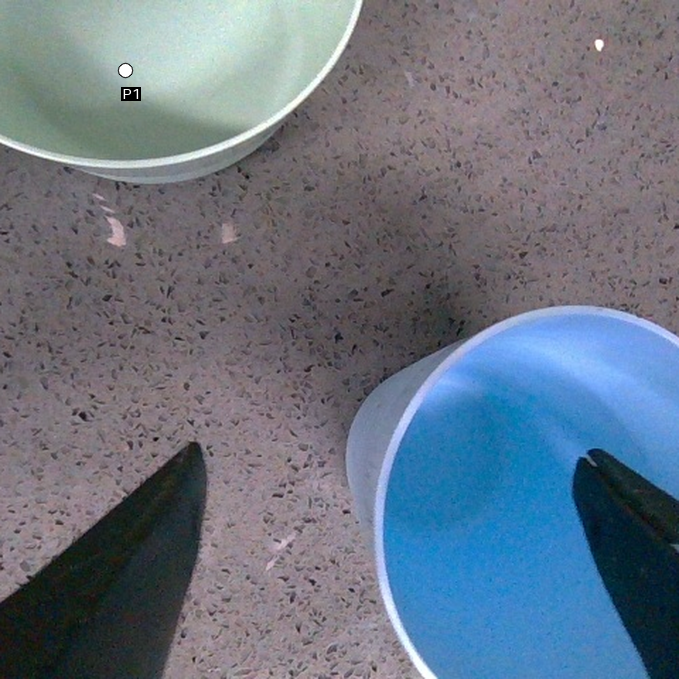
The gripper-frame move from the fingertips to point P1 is 7.2 centimeters left, 5.8 centimeters up and 10.9 centimeters forward.
